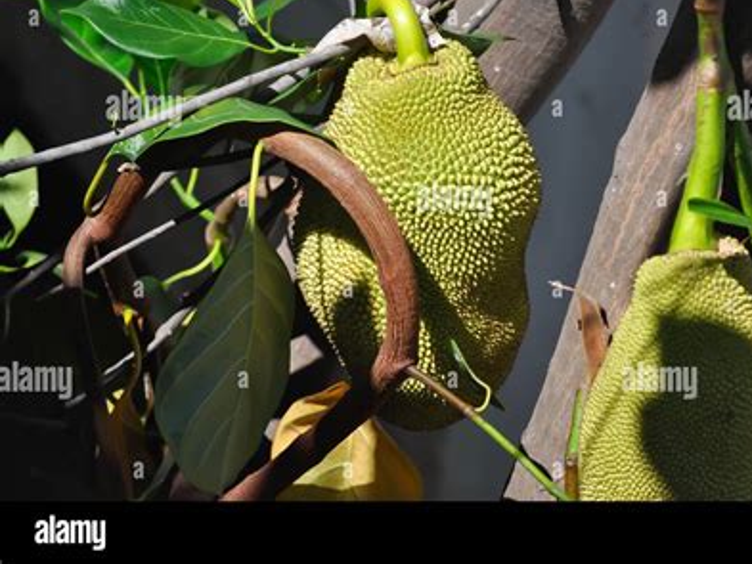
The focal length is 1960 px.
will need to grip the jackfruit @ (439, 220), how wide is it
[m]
Roughly 0.18 metres
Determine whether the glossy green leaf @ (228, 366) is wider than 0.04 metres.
Yes
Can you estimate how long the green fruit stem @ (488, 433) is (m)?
Roughly 0.17 metres
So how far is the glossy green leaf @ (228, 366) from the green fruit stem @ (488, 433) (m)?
Roughly 0.21 metres
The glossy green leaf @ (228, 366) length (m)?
Roughly 0.20 metres
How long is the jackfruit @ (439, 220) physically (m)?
Roughly 0.29 metres
